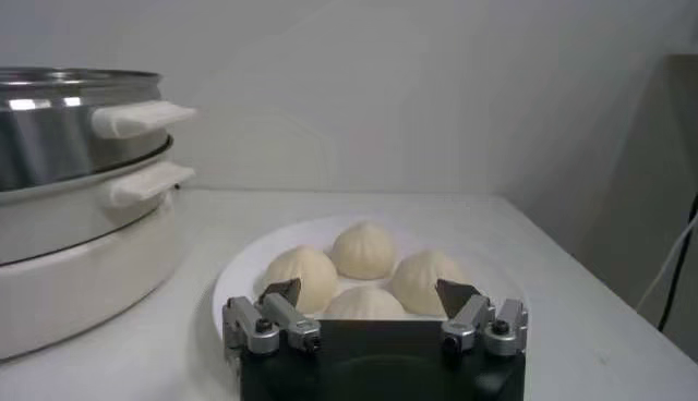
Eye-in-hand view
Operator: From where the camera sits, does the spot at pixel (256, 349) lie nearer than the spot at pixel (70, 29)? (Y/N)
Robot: Y
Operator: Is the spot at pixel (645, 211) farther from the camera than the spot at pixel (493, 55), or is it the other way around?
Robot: spot at pixel (645, 211)
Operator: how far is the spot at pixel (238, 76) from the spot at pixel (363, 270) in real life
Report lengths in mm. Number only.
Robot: 406
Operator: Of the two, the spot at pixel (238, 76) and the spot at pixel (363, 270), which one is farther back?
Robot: spot at pixel (238, 76)
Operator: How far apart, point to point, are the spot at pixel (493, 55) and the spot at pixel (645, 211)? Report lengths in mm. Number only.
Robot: 457
